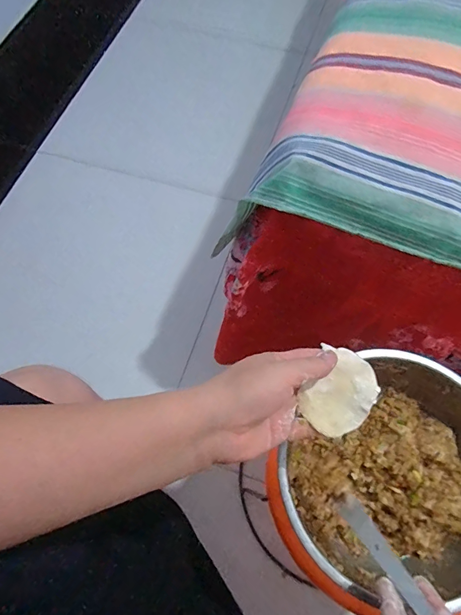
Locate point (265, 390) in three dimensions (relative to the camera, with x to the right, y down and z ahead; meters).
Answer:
(0.023, 0.056, 0.265)

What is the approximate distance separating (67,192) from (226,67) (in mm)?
729

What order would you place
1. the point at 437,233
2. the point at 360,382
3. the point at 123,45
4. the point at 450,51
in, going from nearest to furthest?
1. the point at 360,382
2. the point at 437,233
3. the point at 450,51
4. the point at 123,45

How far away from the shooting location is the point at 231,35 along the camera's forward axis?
127.0cm

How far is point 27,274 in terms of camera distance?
89.2 cm

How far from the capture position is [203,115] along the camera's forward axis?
1.313 meters

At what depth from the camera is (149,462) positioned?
0.811ft

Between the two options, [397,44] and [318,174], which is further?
[397,44]

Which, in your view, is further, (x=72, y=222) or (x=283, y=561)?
(x=72, y=222)

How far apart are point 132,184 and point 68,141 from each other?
39.3 cm

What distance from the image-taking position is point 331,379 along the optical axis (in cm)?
31.8

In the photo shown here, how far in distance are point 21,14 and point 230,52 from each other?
602 mm

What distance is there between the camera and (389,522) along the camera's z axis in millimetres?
407

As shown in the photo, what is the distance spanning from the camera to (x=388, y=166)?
38.5 cm

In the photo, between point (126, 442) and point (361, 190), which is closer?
point (126, 442)

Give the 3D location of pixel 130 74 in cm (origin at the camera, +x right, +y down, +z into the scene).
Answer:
(-31.4, -72.9, 122.3)

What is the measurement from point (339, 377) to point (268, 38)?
1325 mm

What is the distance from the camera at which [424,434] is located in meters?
0.426

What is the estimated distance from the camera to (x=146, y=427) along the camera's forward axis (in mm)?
250

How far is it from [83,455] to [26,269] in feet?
2.568

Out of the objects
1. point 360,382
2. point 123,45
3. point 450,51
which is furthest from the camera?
point 123,45

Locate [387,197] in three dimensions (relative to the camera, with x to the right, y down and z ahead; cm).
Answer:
(15.3, -10.8, 38.2)

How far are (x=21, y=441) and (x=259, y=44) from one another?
1.386m
